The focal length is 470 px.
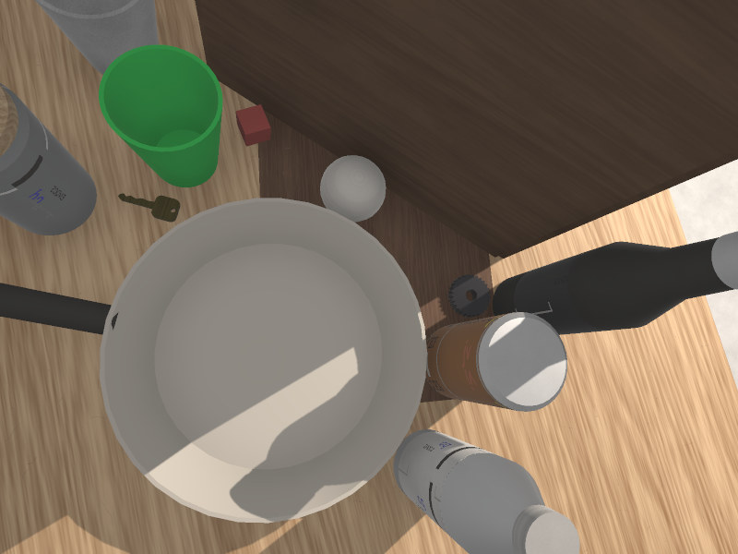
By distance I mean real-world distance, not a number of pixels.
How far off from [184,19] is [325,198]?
0.218 metres

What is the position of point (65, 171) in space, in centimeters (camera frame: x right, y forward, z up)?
(-20.7, 32.0, 7.2)

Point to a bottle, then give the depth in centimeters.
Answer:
(480, 498), 26.8 centimeters

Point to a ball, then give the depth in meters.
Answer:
[353, 187], 0.379 meters

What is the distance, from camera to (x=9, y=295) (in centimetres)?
31.2

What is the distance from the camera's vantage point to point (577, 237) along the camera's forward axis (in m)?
0.482

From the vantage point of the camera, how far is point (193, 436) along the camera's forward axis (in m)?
0.368

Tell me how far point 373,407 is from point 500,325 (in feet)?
0.467

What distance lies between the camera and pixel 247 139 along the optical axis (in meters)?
0.410

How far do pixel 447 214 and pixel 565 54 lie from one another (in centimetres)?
21.0

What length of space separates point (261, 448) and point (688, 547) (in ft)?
1.366

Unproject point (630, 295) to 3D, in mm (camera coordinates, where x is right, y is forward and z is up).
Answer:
(164, 294, -12)

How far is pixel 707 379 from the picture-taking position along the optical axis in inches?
19.17

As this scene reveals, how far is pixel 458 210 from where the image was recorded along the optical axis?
1.355ft

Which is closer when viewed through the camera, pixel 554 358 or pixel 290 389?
pixel 554 358

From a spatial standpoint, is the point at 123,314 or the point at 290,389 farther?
the point at 290,389

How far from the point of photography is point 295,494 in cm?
35.3

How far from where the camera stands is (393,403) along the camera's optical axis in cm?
38.5

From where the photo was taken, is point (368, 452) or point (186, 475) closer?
point (186, 475)

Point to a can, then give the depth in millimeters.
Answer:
(498, 361), 308 millimeters

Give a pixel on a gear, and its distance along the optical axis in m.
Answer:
(477, 294), 0.436 m
